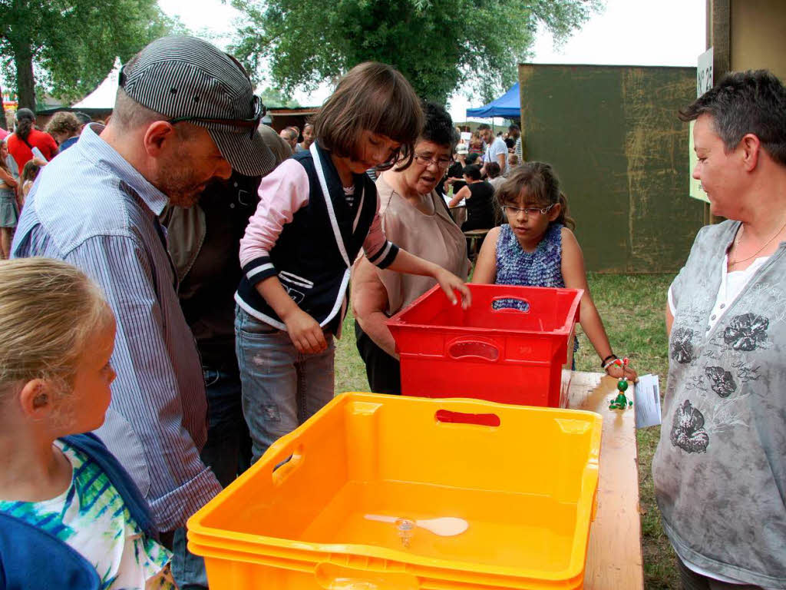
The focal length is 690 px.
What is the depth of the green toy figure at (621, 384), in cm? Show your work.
Edge pixels: (620, 358), (620, 409)
Real span ≈ 16.2 cm
Span in pixels = 409 - 358 = 51 px
Depth = focal length * real span / span in pixels = 690 * 16.2 / 51 = 219.2 cm
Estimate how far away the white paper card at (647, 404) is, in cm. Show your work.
Edge pixels: (645, 375), (649, 427)
Real span ≈ 15.9 cm
Span in pixels = sqrt((649 - 645)^2 + (427 - 375)^2) = 52 px
Depth = focal length * real span / span in pixels = 690 * 15.9 / 52 = 211.0 cm
